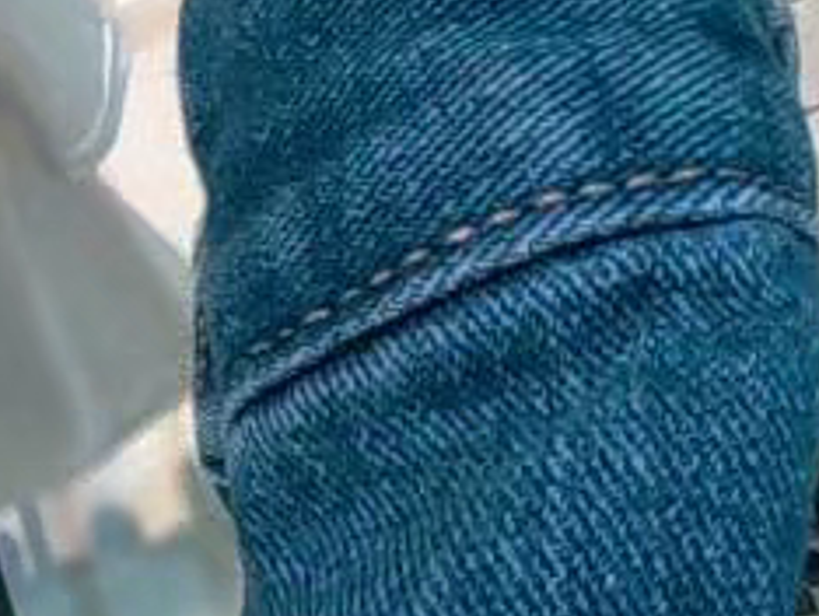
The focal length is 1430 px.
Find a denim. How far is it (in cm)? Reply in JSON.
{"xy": [509, 288], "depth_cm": 8.3}
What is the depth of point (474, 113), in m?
0.09
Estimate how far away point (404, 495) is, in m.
0.08
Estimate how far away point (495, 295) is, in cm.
8.3
